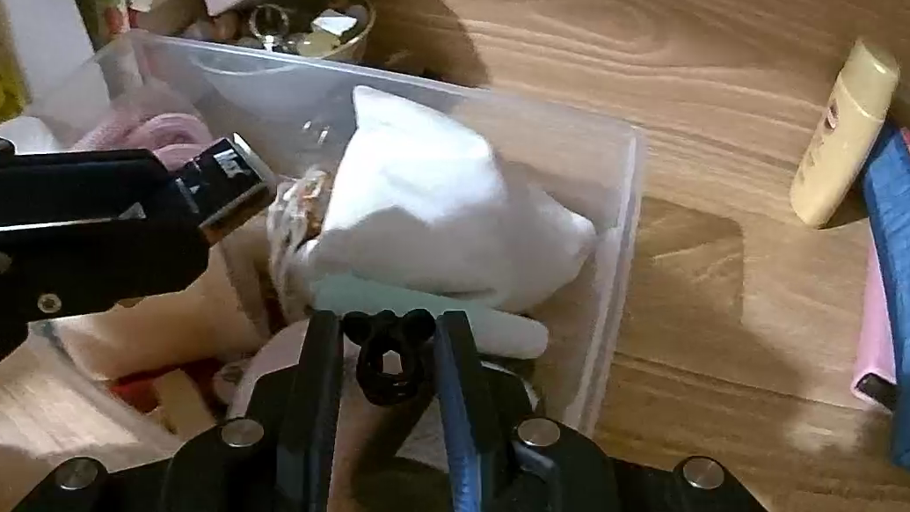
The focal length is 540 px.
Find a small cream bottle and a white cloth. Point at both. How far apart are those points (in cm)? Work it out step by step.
Small cream bottle: at (842, 129), depth ≈ 18.7 cm
White cloth: at (427, 212), depth ≈ 17.2 cm
Offset in the image plane ≈ 20.7 cm
Depth offset = 18.7 - 17.2 = 1.5 cm
Total distance = sqrt(offset in the image plane^2 + depth offset^2) = sqrt(20.7^2 + 1.5^2) = 20.8 cm
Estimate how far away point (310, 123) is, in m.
0.26
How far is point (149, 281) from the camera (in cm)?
10.9
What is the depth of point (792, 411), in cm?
16.0
